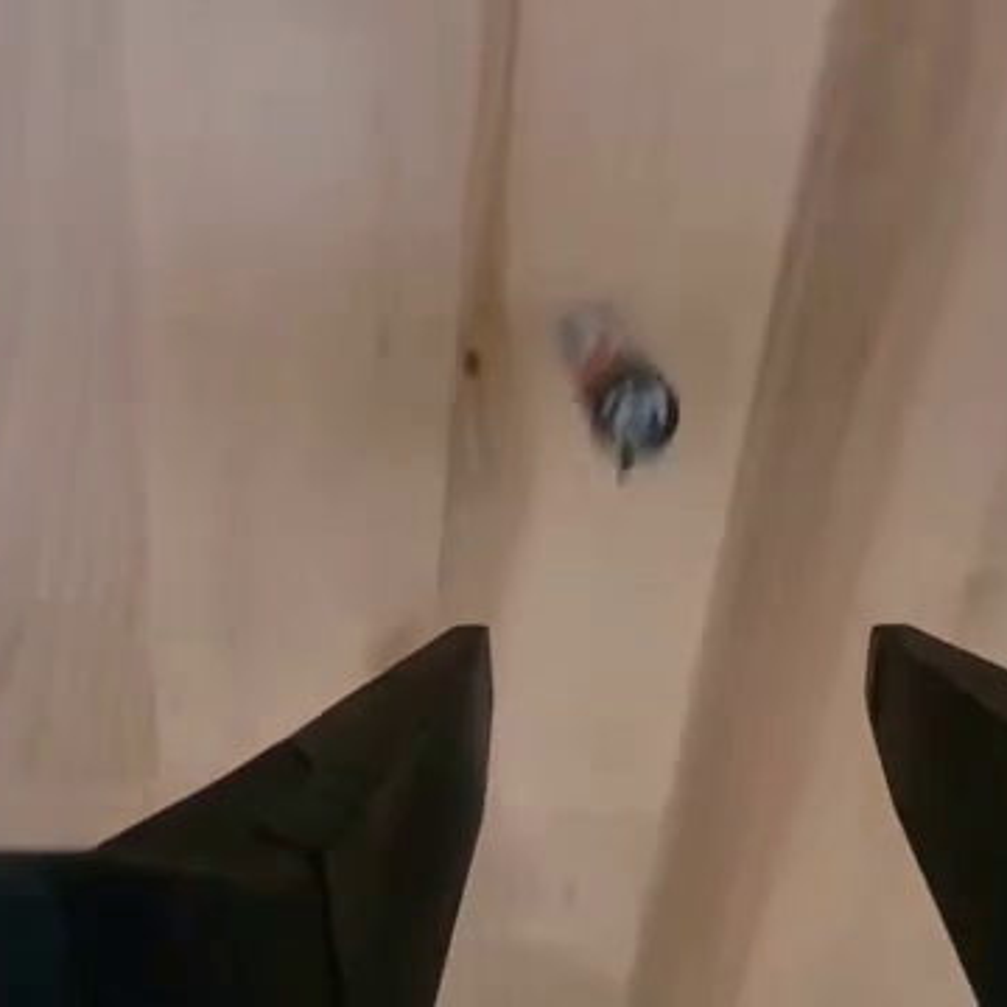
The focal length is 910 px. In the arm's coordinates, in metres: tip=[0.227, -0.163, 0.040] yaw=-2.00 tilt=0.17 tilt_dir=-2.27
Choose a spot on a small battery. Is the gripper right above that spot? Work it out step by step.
Small battery: at (625, 390)
Where the gripper would land: (611, 519)
Offset right in the image ≈ 0.002 m
Offset up in the image ≈ 0.023 m
Image right, in the arm's axes = (cos(yaw), sin(yaw)) = (cos(-2.00), sin(-2.00)) = (-0.416, -0.909)
Image up, in the arm's axes = (-sin(yaw), cos(yaw)) = (0.909, -0.416)
Move = offset right × image right + offset up × image up = 0.002 × (-0.416, -0.909) + 0.023 × (0.909, -0.416) = (0.020, -0.011) m
Goal = tip + move = (0.227, -0.163) + (0.020, -0.011) = (0.247, -0.174) m
Length of the move = √(0.020² + (-0.011)²) = 0.023 m
Lined up (within 0.02 m)? 0.023 ≥ 0.02, so no
